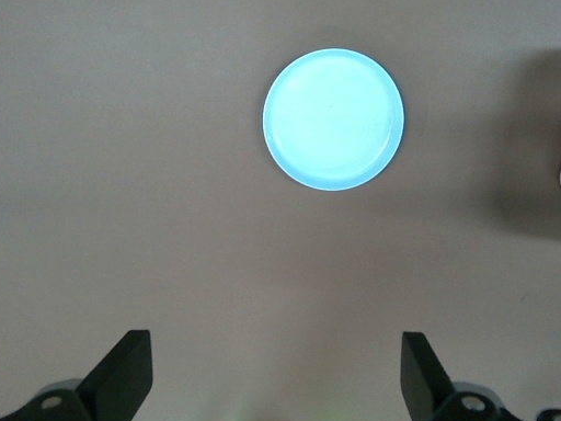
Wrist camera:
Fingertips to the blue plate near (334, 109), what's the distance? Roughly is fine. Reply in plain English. The gap between the jaw tips and the blue plate near (334, 109) is about 0.44 m.
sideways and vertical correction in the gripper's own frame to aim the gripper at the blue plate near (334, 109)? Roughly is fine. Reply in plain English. Aligning the claw with the blue plate near (334, 109) in the gripper's own frame takes 0.05 m right and 0.14 m up.
